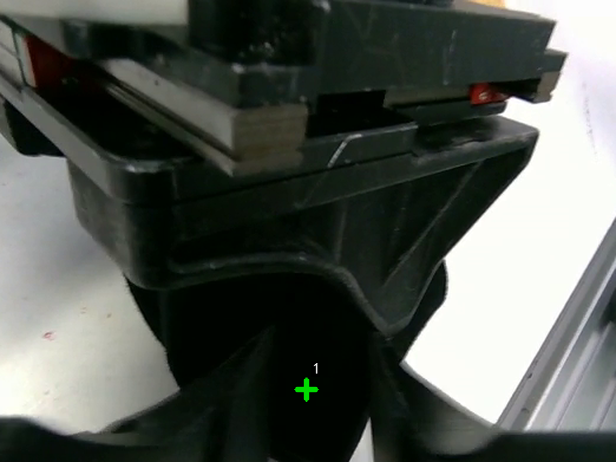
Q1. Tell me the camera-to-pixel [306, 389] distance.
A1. 0.150 m

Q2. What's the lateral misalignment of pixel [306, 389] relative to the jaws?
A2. Left: 0.005 m

